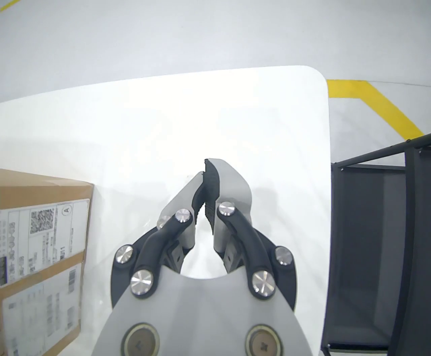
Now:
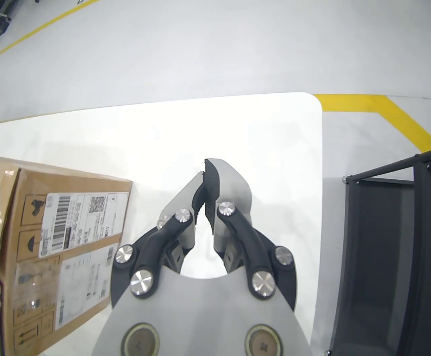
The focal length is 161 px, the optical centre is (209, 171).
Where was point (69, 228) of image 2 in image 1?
[3, 257]
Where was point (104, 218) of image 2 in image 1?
[56, 236]
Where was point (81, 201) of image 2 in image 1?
[15, 220]
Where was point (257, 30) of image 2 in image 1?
[237, 10]
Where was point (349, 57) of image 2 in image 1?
[331, 42]
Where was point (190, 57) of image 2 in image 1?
[165, 38]
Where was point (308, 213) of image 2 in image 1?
[315, 214]
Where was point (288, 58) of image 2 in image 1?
[271, 41]
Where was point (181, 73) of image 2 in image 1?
[155, 56]
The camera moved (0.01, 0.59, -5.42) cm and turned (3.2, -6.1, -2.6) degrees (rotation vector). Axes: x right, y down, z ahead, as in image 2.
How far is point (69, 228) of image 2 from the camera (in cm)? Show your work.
Same point in image 1: (3, 257)
Lens distortion: too large to triangulate
Depth: about 19.1 cm
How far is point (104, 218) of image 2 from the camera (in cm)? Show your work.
Same point in image 1: (56, 236)
Lens distortion: too large to triangulate
Depth: about 24.1 cm
